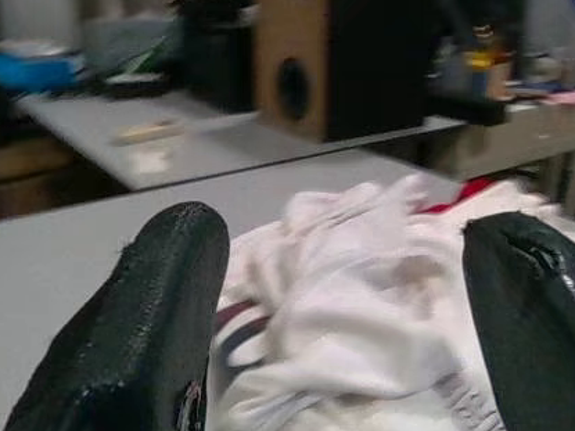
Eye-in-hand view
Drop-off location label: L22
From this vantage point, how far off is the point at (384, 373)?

About 285 millimeters

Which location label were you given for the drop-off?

The drop-off location label is L22.

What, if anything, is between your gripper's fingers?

A crumpled white cloth is between my fingers, though I can't tell whether it is firmly gripped.

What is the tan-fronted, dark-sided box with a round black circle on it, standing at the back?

It looks like a speaker.

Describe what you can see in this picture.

Two black gripper fingers are around a crumpled, mostly white cloth over a grey table, with a wooden-sided box and blurry clutter in the background.

